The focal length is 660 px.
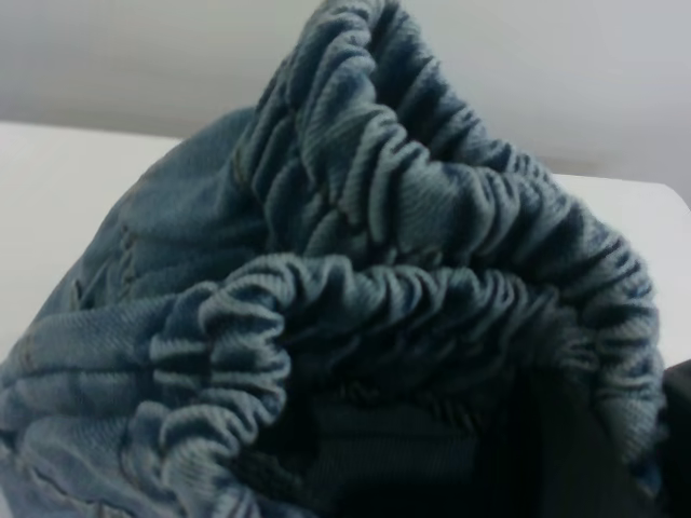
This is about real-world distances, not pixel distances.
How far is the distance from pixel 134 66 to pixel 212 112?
7.0 centimetres

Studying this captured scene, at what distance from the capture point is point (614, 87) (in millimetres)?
645

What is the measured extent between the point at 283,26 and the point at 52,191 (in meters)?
0.194

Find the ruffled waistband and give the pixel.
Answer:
(431,217)

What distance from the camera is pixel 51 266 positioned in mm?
362

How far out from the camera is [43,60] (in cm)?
43.4

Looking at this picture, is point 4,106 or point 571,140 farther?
point 571,140

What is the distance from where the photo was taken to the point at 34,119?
0.465 m

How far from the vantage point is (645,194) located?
0.736 m

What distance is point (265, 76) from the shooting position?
0.499 m

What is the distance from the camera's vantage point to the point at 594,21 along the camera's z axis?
55.5 centimetres

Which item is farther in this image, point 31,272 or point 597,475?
point 31,272

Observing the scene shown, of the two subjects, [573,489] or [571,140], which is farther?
[571,140]

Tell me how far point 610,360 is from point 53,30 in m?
0.421

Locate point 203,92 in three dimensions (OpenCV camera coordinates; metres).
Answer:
(-0.111, -0.130, 0.494)

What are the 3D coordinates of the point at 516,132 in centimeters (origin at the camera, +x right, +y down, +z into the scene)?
(16.4, -13.5, 66.4)

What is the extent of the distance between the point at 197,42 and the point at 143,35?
0.036 meters

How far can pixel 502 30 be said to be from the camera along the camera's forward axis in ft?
1.757
